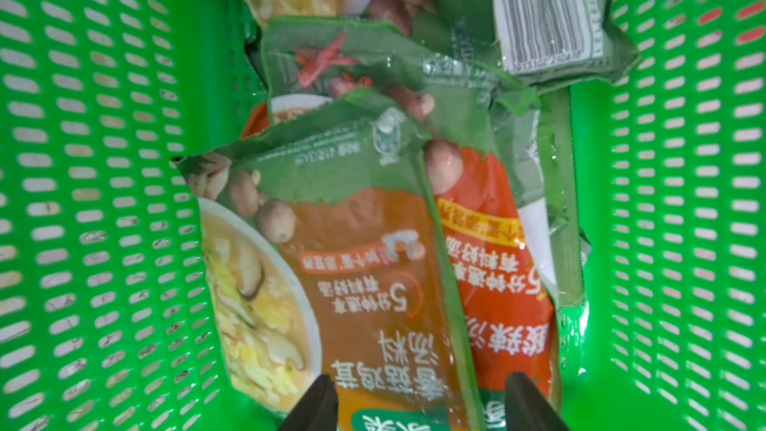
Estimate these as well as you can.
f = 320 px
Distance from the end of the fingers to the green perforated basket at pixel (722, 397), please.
about 4.4 inches
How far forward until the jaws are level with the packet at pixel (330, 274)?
about 0.8 inches
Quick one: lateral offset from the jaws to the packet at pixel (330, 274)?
1.2 inches left
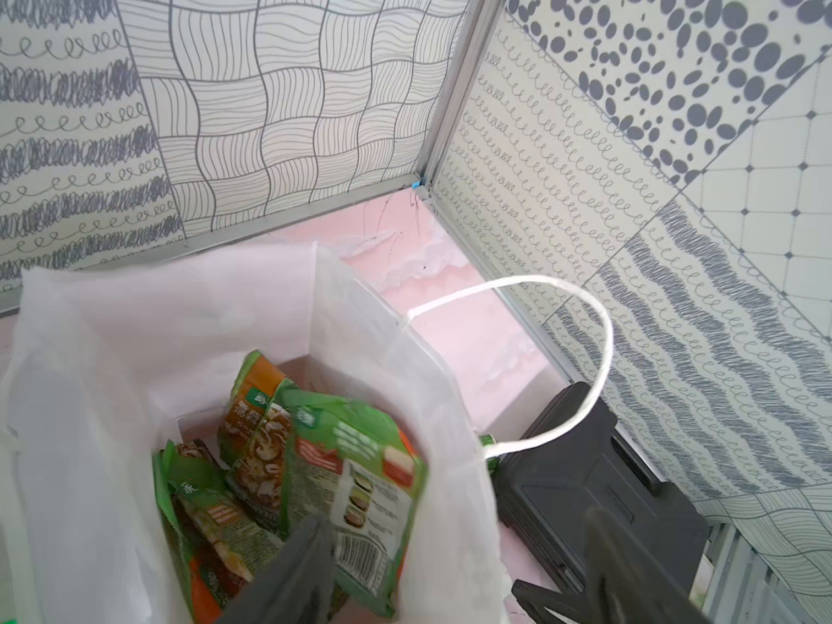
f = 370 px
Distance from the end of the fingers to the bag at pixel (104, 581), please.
about 6.1 inches
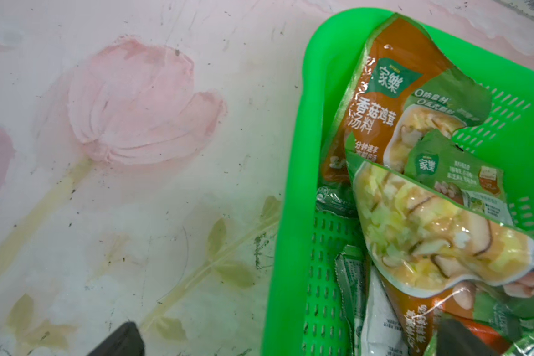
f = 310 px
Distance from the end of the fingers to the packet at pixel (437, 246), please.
about 4.5 inches
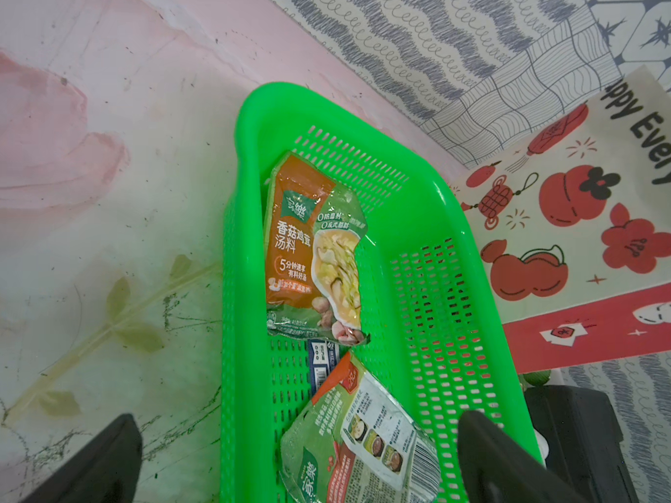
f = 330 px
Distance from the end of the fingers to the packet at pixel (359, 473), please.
about 7.9 inches
